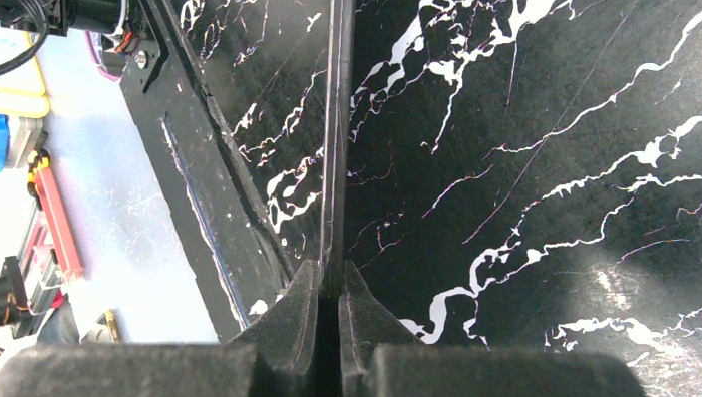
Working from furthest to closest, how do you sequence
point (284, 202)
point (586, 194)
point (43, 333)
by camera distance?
point (43, 333) > point (284, 202) > point (586, 194)

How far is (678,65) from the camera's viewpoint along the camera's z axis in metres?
0.182

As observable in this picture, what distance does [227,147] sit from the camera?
1.300 ft

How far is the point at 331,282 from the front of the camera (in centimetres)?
11.3

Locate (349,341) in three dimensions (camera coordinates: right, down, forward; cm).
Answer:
(0.0, 2.6, 7.9)

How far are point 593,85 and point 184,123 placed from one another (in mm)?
370

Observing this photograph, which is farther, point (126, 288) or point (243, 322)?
point (126, 288)

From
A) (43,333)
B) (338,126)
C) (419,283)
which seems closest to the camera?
(338,126)

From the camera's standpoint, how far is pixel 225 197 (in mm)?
406

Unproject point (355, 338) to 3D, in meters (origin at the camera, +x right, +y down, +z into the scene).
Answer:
(0.001, 0.026, 0.080)

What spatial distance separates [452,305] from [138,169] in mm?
426

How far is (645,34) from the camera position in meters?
0.188

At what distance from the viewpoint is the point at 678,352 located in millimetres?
190

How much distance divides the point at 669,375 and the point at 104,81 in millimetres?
636

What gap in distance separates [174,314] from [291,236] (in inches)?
9.51

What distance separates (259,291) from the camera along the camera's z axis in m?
0.388

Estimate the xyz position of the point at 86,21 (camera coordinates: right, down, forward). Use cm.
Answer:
(-28.0, -18.7, 45.1)

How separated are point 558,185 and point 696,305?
0.074 m

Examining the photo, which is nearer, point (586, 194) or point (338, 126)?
point (338, 126)

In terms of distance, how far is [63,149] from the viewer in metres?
0.706

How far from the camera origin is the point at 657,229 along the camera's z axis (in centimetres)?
19.1

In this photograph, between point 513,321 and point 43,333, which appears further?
point 43,333

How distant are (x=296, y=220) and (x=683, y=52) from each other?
0.827 ft
